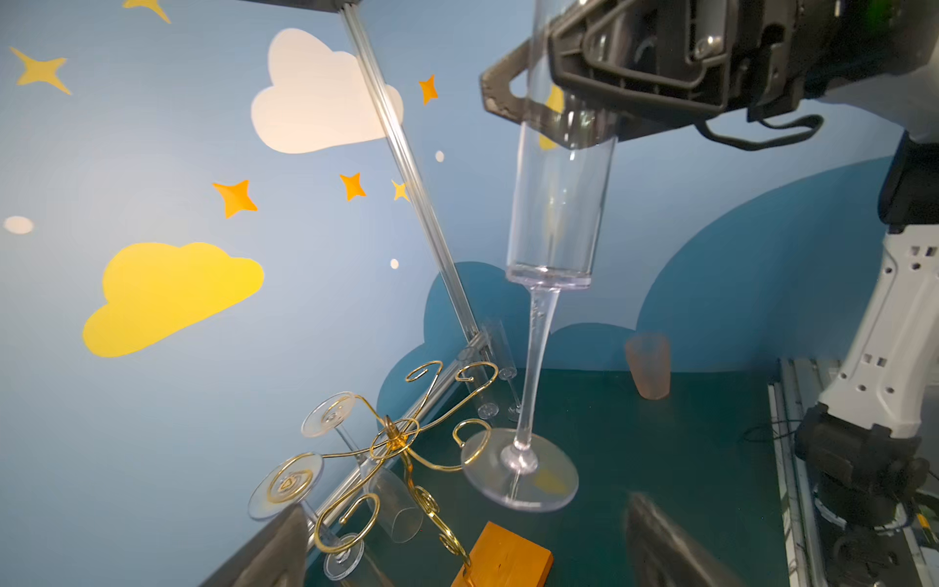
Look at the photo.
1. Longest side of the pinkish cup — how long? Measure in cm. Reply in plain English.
About 13.1 cm.
